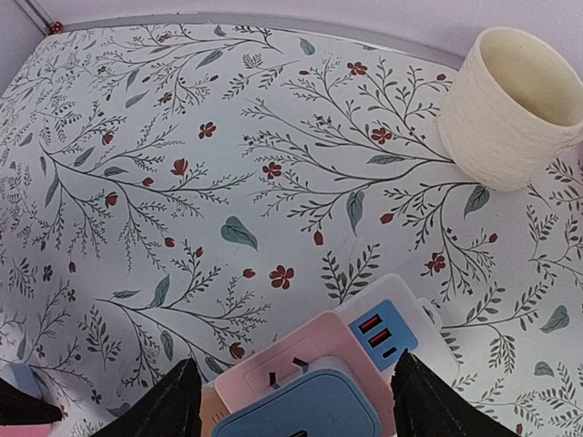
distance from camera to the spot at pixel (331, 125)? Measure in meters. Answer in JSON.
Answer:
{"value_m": 0.241}
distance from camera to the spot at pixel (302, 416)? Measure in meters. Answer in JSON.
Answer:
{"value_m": 0.068}
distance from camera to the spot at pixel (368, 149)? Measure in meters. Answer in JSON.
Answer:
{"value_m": 0.230}
